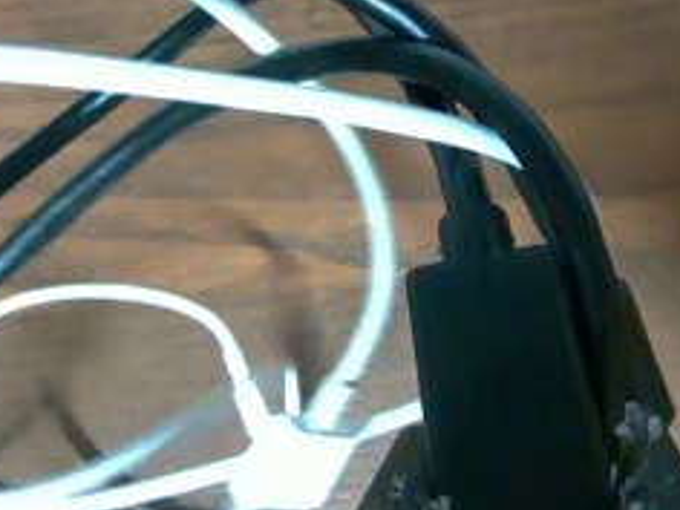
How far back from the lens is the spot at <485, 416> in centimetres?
approximately 9.1 cm
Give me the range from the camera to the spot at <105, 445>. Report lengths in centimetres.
approximately 29.4 cm
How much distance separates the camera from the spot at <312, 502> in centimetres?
approximately 27.5 cm
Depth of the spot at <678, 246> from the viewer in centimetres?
approximately 26.2 cm
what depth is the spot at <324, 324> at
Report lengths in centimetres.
approximately 28.4 cm
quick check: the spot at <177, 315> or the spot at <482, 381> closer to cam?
the spot at <482, 381>
